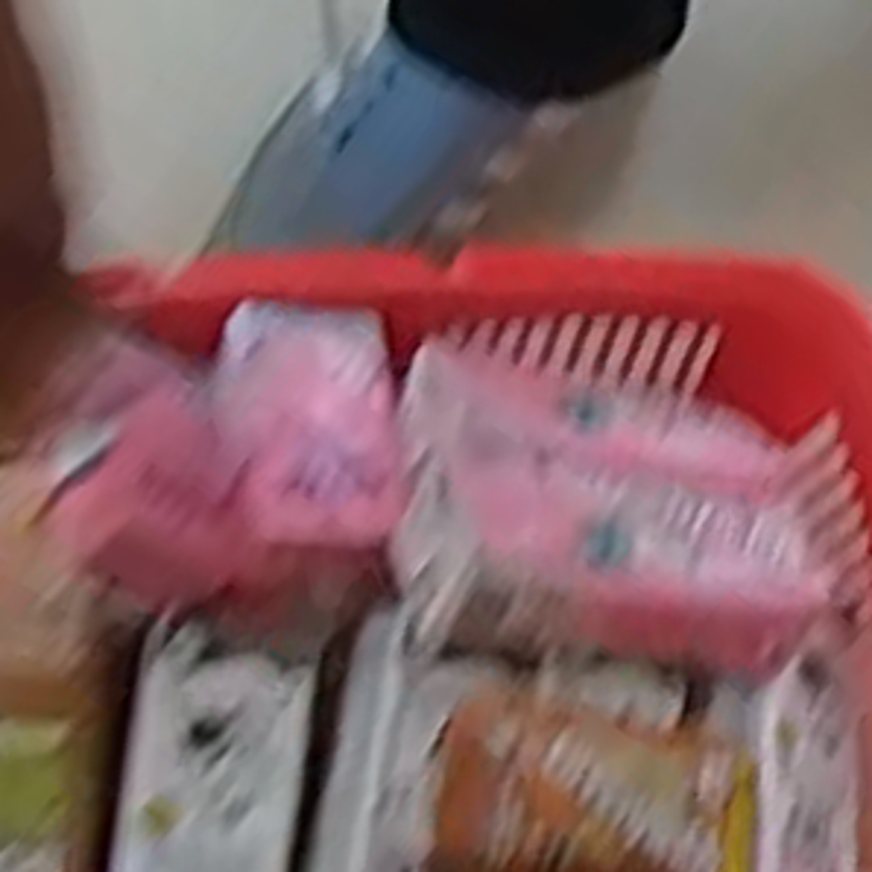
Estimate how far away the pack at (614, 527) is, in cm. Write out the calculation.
Edges: (391, 547), (822, 547)
Actual size ≈ 13.6 cm
Size in the image = 822 − 391 = 431 px
Focal length ≈ 2110 px
Distance from the camera = focal length × actual size ÷ size in the image = 2110 × 13.6 ÷ 431 = 66.6 cm
